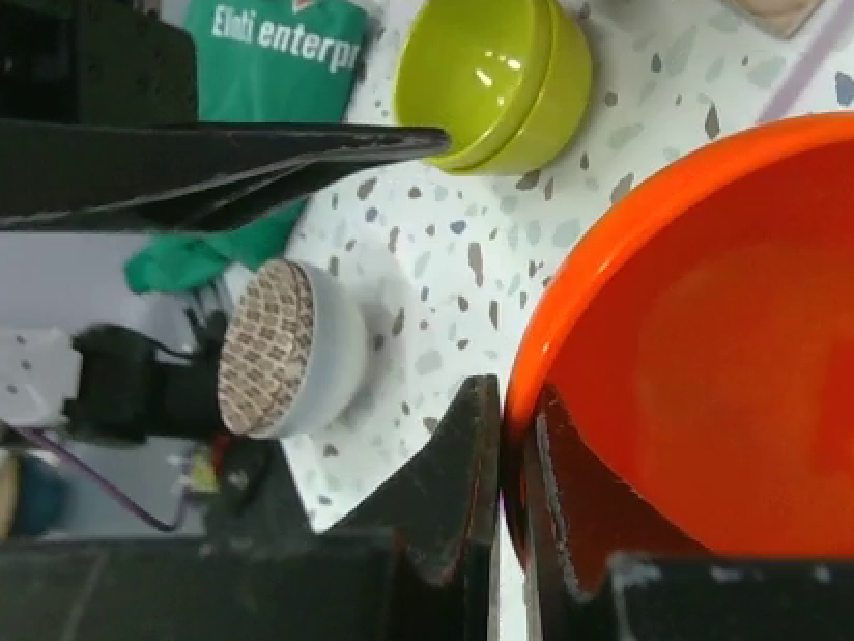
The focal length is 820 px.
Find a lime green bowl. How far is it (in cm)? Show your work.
Location: (550, 127)
Edge pixels: (504, 172), (571, 20)
Size in the image = sqrt((571 - 504)^2 + (172 - 20)^2) = 166 px
Real size ≈ 8.4 cm
Distance from the camera = focal length * real size / size in the image = 820 * 8.4 / 166 = 41.5 cm
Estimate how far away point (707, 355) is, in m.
0.183
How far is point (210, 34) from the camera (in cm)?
69.0
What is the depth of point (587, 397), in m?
0.170
